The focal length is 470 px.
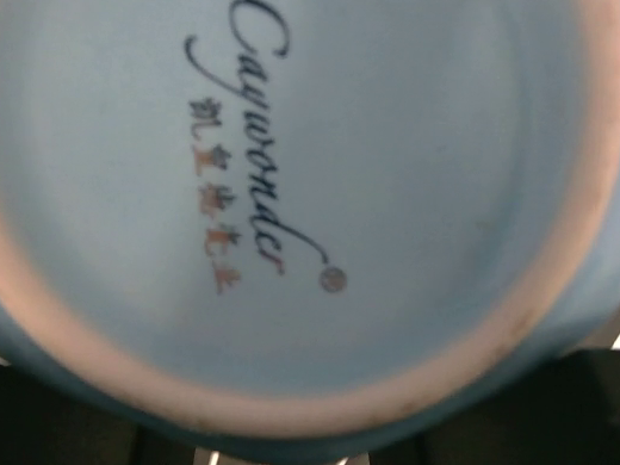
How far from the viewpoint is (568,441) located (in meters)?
0.04

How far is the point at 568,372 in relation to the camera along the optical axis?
1.48 inches

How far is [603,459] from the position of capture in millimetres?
34

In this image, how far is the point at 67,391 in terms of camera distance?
0.04 m

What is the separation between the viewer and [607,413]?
34mm

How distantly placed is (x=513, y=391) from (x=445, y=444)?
0.061 feet

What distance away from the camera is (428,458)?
0.210 feet

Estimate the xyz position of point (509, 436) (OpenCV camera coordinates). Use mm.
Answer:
(20, 20, 47)

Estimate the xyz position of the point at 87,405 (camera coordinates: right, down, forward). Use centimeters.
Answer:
(-2.3, 1.8, 4.9)

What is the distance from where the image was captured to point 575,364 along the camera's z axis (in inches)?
1.45

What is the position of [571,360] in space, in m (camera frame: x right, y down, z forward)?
(0.020, 0.010, 0.037)

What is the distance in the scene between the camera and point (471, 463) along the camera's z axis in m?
0.06

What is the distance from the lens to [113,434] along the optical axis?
5.7 centimetres
